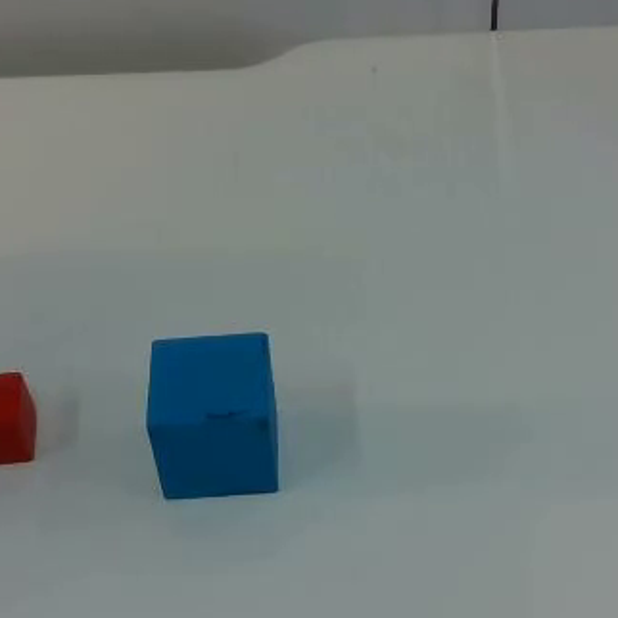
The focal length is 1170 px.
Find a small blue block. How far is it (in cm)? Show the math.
Pixel: (210, 390)
Edges: (205, 336), (216, 495)
Size in the image = sqrt((216 - 205)**2 + (495 - 336)**2) = 159 px
Real size ~ 6.7 cm
Distance = focal length * real size / size in the image = 1170 * 6.7 / 159 = 49.3 cm
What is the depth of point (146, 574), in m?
0.48
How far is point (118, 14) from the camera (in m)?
0.73
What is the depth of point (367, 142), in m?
0.66
